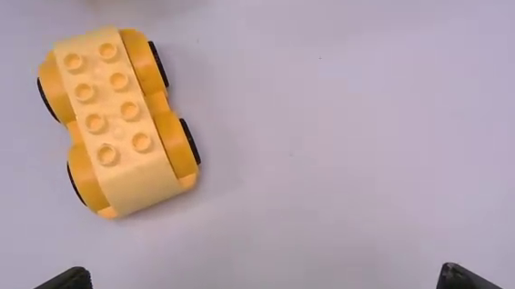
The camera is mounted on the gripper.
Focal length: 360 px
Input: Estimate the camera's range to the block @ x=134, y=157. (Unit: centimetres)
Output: 16.2 centimetres
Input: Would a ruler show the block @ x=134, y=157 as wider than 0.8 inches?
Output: Yep
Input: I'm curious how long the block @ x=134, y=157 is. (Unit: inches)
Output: 3.5 inches
